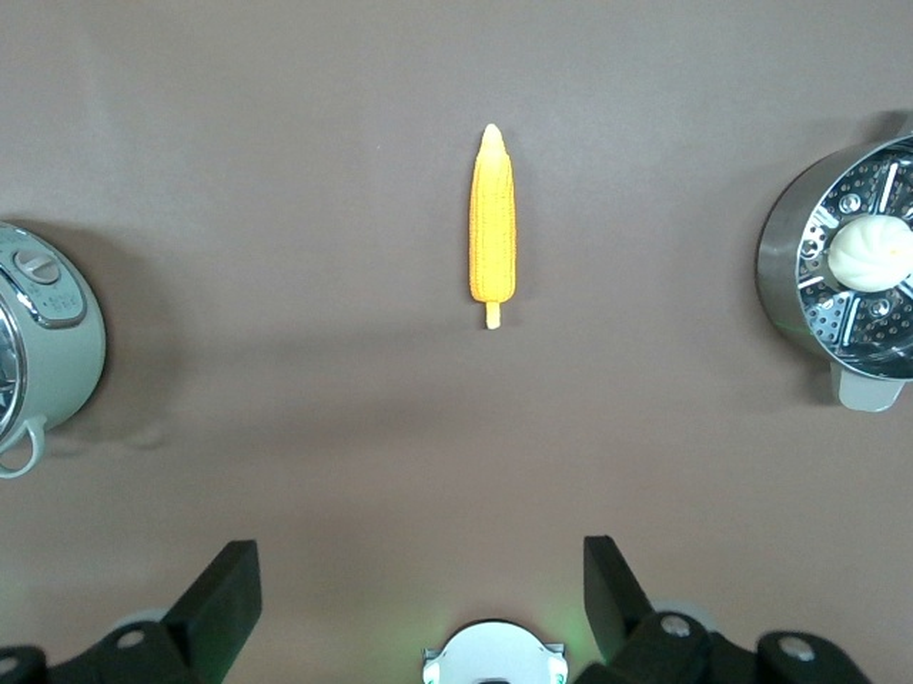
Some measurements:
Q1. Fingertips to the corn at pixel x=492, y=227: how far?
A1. That's about 43.8 cm.

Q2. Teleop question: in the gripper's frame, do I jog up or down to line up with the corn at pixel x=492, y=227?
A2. Shift up.

